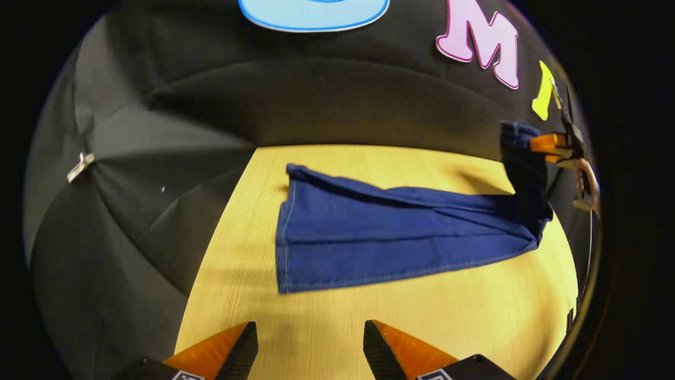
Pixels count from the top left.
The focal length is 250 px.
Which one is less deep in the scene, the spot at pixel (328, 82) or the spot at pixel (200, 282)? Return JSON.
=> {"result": "spot at pixel (200, 282)"}
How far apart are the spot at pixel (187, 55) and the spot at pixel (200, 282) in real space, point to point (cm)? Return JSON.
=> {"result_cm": 50.5}
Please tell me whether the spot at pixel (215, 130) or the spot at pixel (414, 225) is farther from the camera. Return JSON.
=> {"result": "spot at pixel (215, 130)"}
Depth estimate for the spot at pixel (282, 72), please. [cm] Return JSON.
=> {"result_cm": 45.9}
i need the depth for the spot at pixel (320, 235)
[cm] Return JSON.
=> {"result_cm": 37.1}
